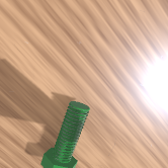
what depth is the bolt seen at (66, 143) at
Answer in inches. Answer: 6.0 in.
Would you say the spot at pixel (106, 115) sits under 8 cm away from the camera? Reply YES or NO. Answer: NO.
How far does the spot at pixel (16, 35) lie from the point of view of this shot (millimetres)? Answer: 143 mm.
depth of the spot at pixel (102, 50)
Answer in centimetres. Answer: 16.0 cm.
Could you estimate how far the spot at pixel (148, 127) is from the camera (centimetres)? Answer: 18.6 cm.
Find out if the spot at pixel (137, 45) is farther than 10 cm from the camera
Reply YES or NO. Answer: YES.
